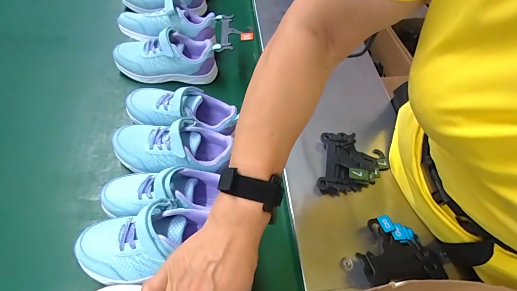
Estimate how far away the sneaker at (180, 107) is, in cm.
47.6
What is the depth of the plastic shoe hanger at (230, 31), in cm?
56.5
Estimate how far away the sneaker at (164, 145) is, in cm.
44.0
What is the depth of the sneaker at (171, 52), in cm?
55.4
